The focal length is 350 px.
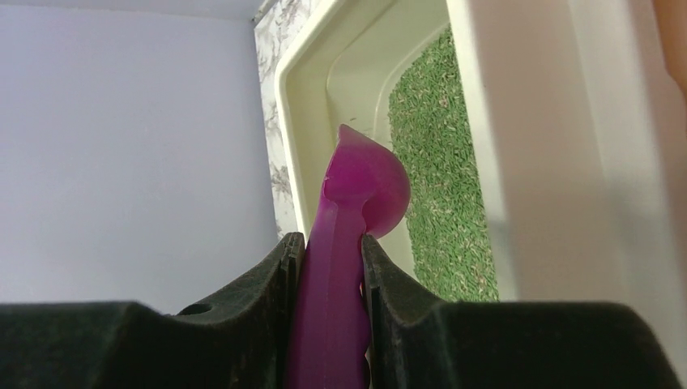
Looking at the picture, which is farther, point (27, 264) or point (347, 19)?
point (27, 264)

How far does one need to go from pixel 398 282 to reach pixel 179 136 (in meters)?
0.838

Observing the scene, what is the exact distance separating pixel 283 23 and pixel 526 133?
2.071 feet

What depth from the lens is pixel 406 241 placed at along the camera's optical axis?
406mm

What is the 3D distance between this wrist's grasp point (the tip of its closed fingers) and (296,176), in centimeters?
19.3

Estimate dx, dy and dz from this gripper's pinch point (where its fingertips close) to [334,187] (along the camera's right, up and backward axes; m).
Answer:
(0.000, 0.023, -0.020)

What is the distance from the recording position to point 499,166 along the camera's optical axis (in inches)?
5.37

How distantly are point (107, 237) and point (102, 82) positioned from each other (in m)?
0.330

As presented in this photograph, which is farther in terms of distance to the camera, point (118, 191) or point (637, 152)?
point (118, 191)

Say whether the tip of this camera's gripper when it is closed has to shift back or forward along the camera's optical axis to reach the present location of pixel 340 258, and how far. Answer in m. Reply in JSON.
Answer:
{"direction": "back", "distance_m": 0.027}

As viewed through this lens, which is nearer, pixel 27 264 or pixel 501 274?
pixel 501 274

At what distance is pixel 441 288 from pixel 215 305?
33.1 cm

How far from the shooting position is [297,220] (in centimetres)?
33.6

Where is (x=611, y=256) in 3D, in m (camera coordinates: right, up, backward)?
(0.116, -0.026, -0.151)

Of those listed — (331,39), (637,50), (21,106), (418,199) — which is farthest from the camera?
(21,106)

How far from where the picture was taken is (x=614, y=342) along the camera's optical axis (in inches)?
1.23

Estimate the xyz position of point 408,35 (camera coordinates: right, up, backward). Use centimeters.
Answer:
(5.8, 14.8, -32.1)

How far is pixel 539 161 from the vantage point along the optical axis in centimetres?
14.3

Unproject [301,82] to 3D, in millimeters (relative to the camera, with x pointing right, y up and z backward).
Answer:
(-43, 113, -347)

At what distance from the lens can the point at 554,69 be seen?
0.488ft

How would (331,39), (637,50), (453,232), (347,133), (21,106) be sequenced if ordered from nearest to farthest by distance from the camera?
(637,50)
(347,133)
(331,39)
(453,232)
(21,106)

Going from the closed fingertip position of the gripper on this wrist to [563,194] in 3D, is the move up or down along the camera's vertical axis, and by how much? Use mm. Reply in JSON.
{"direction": "up", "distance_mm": 20}

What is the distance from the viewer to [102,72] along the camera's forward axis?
0.730 meters

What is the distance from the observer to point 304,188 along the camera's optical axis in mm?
336

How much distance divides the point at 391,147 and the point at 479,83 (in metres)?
0.269

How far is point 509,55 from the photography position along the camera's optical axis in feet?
0.465

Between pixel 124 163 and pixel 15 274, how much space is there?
29.4 cm
